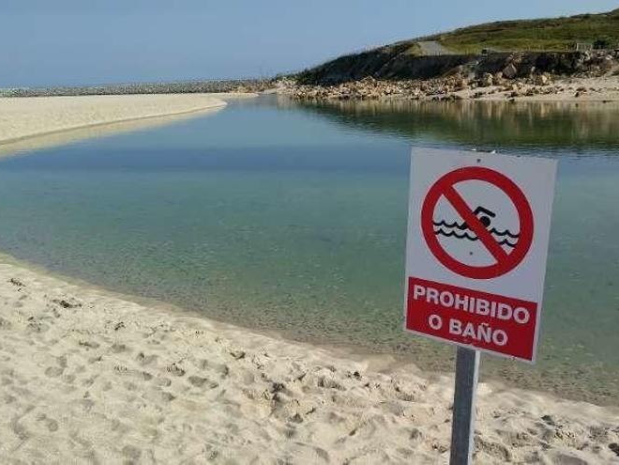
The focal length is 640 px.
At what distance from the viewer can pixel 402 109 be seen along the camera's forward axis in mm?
51259

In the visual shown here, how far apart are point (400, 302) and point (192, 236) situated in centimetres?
585

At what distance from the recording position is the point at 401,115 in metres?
45.8

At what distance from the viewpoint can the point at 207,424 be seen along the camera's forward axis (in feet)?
17.1

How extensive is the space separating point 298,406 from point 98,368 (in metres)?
2.06

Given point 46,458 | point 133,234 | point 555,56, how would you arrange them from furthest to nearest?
point 555,56, point 133,234, point 46,458

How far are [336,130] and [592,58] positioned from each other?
122 feet

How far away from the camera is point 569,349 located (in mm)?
7528

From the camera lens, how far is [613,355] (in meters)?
7.35

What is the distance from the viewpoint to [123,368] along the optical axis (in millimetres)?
6264

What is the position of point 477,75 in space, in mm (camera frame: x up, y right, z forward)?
(17163, 18452, 69866)

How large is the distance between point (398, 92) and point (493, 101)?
17158 mm

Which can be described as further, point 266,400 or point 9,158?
point 9,158

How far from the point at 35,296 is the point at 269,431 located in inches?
202

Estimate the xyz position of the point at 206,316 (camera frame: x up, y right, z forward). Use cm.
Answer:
(-117, -144, 896)

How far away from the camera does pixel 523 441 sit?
5.12m

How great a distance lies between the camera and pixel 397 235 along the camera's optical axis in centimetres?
1275

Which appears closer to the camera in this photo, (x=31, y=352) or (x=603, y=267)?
(x=31, y=352)

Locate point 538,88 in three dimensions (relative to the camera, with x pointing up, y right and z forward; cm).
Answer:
(1226, 1959, 5442)

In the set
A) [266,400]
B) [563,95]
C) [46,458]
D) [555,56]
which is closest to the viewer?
[46,458]

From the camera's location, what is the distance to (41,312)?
8.03 metres

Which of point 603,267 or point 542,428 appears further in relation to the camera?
point 603,267

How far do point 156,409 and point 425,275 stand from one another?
3.57 m
